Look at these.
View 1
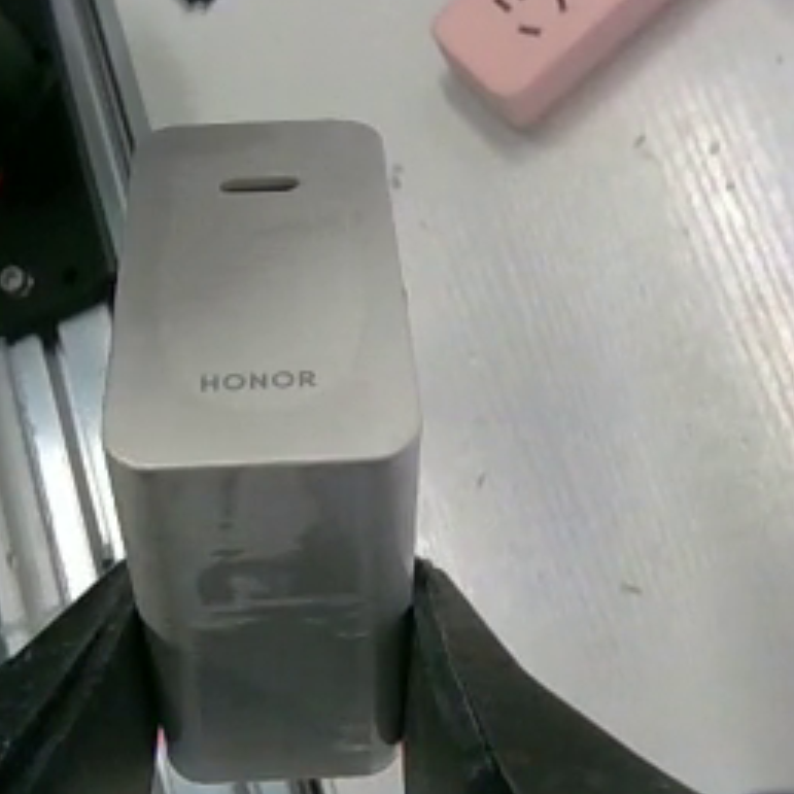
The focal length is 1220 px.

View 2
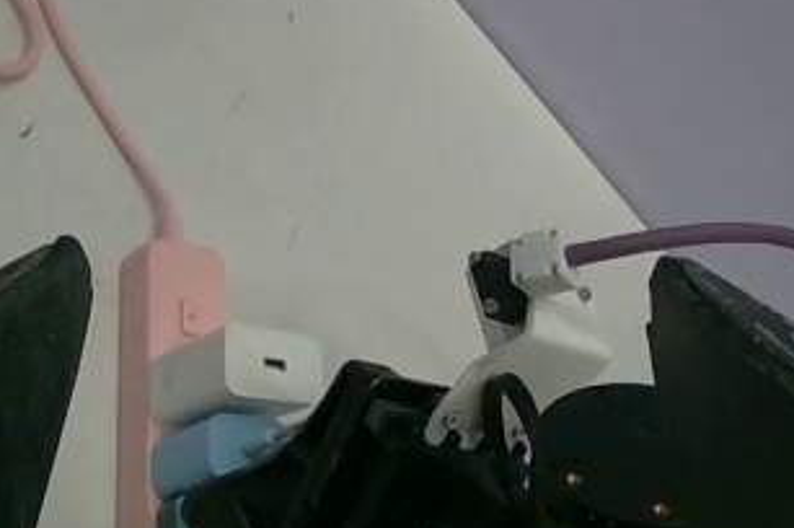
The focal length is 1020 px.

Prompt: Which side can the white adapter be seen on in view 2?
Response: Left.

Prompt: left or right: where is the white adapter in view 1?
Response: Left.

